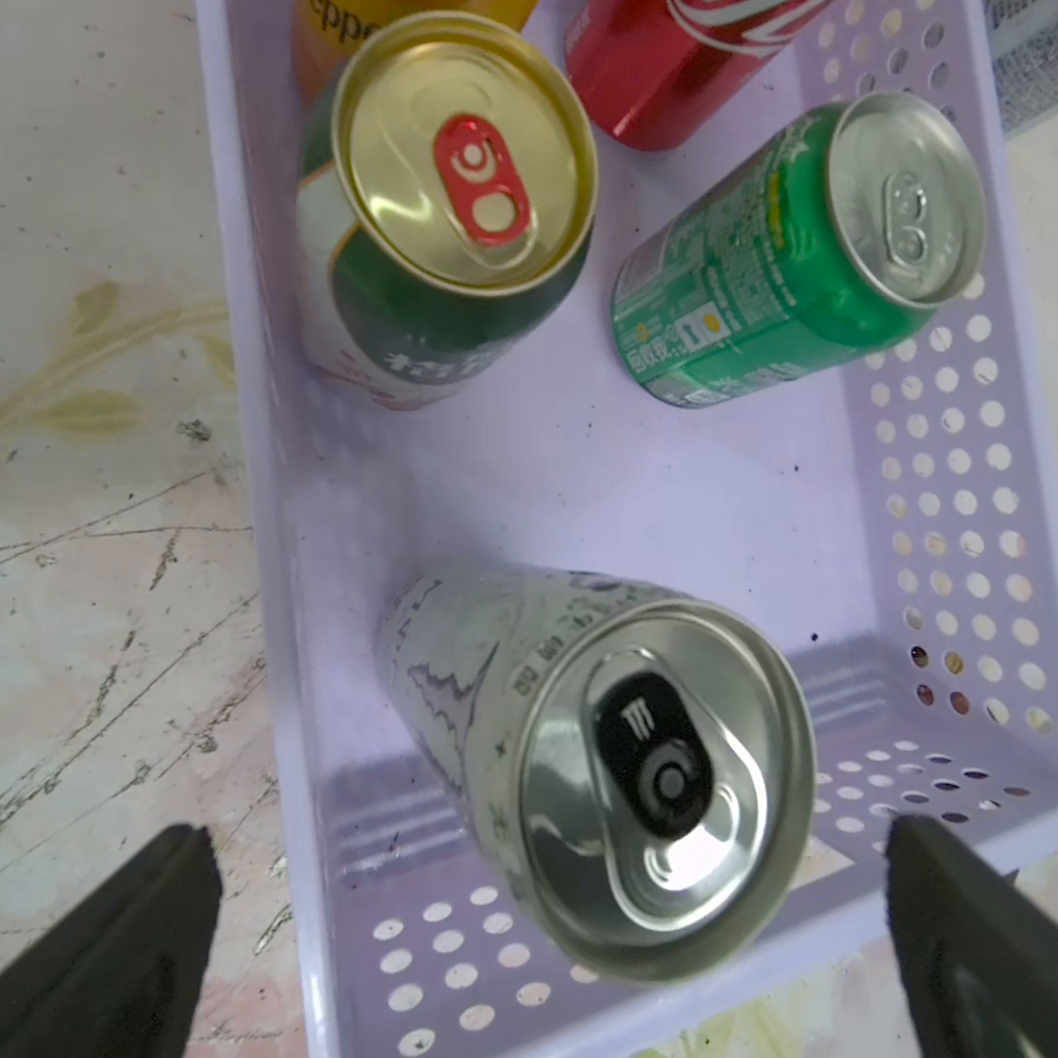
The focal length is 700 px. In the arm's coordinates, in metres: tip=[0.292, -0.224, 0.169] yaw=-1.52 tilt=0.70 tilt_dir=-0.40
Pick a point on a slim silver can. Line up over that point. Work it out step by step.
Slim silver can: pixel (643, 775)
Where the gripper would land: (531, 841)
Error right in the picture: about 0.018 m
Error up in the picture: about 0.007 m
Picture right, in the arm's axes = (cos(yaw), sin(yaw)) = (cos(-1.52), sin(-1.52)) = (0.051, -0.999)
Picture up, in the arm's axes = (-sin(yaw), cos(yaw)) = (0.999, 0.051)
Move = error right * picture right + error up * picture up = 0.018 * (0.051, -0.999) + 0.007 * (0.999, 0.051) = (0.008, -0.018) m
Goal = tip + move = (0.292, -0.224) + (0.008, -0.018) = (0.300, -0.242) m
Length of the move = sqrt(0.008^2 + (-0.018)^2) = 0.01970 m
Lined up already (within 0.02 m)? 0.01970 < 0.02, so yes
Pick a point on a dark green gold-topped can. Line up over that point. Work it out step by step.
Dark green gold-topped can: pixel (465, 150)
Where the gripper would land: (531, 841)
Error right in the picture: about -0.005 m
Error up in the picture: about 0.114 m
Picture right, in the arm's axes = (cos(yaw), sin(yaw)) = (cos(-1.52), sin(-1.52)) = (0.051, -0.999)
Picture up, in the arm's axes = (-sin(yaw), cos(yaw)) = (0.999, 0.051)
Move = error right * picture right + error up * picture up = -0.005 * (0.051, -0.999) + 0.114 * (0.999, 0.051) = (0.114, 0.011) m
Goal = tip + move = (0.292, -0.224) + (0.114, 0.011) = (0.406, -0.213) m
Length of the move = sqrt(0.114^2 + 0.011^2) = 0.115 m
Lined up already (within 0.02 m)? 0.115 >= 0.02, so no
